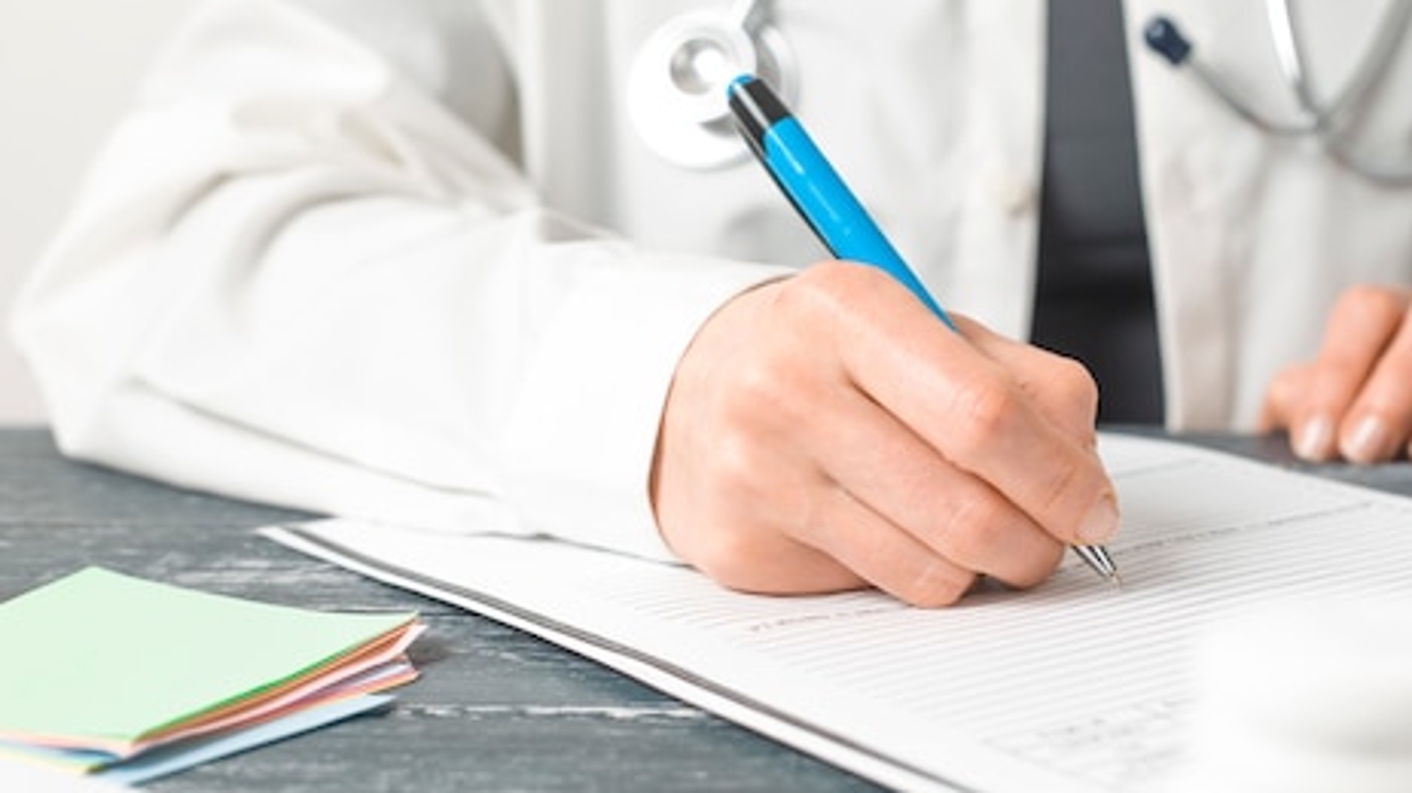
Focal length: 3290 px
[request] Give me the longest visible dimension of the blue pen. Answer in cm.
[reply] 15 centimeters
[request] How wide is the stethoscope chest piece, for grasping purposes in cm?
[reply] 5 centimeters
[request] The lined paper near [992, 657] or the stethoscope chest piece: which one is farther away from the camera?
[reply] The stethoscope chest piece
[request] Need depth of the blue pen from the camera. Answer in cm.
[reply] 76 centimeters
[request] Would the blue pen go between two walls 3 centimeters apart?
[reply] Yes
